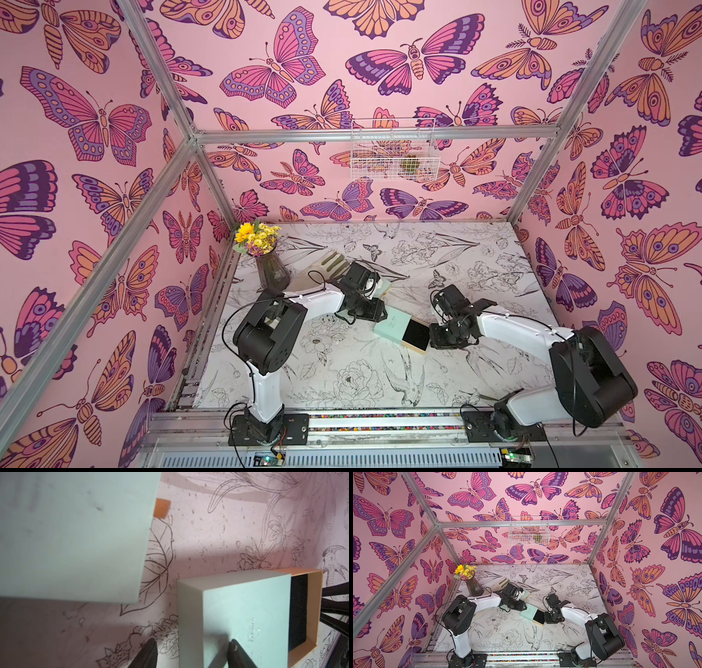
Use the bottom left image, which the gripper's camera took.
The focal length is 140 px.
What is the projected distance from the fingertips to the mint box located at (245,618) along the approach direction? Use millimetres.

10 millimetres

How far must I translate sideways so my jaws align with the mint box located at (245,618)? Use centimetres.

3.6 centimetres to the right

